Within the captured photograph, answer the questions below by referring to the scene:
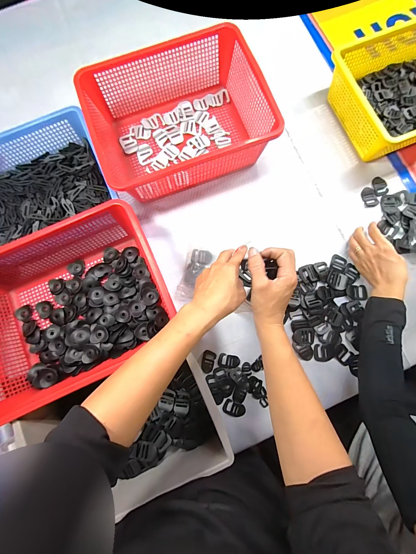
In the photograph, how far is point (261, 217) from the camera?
1.752 ft

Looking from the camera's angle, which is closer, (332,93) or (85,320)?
(85,320)

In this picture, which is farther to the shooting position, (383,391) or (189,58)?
(189,58)

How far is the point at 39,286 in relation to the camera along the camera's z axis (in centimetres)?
51.8

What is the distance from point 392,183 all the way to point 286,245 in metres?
0.280

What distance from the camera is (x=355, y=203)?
54.0cm

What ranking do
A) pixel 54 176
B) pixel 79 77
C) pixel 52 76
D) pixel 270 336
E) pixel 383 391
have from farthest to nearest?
pixel 52 76 → pixel 54 176 → pixel 79 77 → pixel 383 391 → pixel 270 336

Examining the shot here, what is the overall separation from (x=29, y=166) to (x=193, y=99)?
0.404 metres

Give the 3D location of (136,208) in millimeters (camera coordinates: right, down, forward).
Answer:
(-160, -153, 550)

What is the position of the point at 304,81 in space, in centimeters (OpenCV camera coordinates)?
(23.4, -47.4, 59.3)

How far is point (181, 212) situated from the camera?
0.547 m

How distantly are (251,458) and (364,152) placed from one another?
27.07 inches

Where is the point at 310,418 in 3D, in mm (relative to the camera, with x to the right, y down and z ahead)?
(120, 166, 287)

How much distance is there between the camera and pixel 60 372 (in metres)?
0.469

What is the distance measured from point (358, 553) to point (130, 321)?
0.420m

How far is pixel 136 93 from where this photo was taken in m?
0.567

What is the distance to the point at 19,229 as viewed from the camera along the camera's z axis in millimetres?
510

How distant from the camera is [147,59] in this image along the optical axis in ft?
1.719

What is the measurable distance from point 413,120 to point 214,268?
0.608m

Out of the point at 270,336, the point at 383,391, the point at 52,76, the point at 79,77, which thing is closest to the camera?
the point at 270,336

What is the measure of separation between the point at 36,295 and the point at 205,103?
58.0cm

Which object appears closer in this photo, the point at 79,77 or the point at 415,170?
the point at 79,77

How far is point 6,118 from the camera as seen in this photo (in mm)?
626
